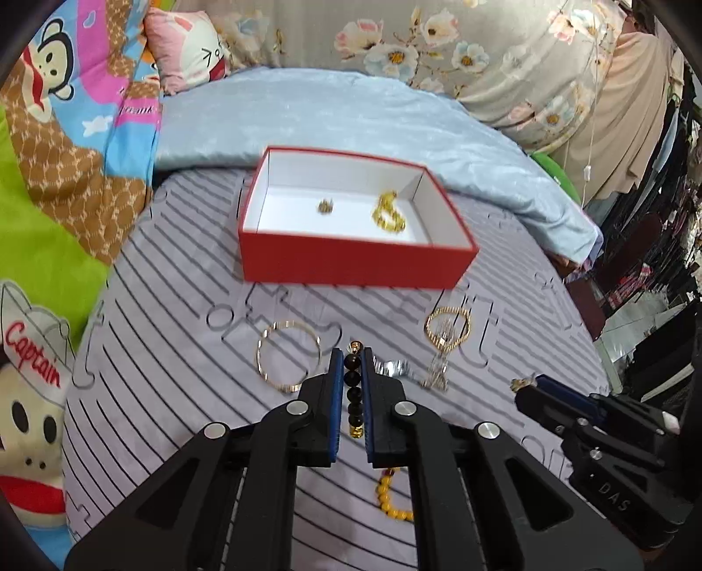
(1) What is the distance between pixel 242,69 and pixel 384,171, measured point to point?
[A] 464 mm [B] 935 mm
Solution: [B]
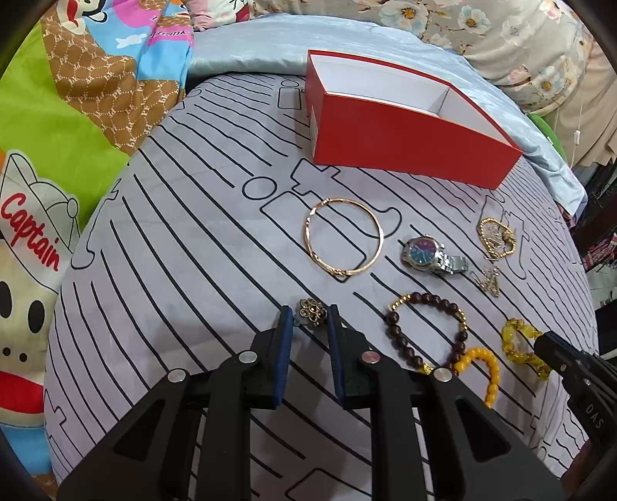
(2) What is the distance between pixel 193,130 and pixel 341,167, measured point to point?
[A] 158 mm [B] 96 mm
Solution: [A]
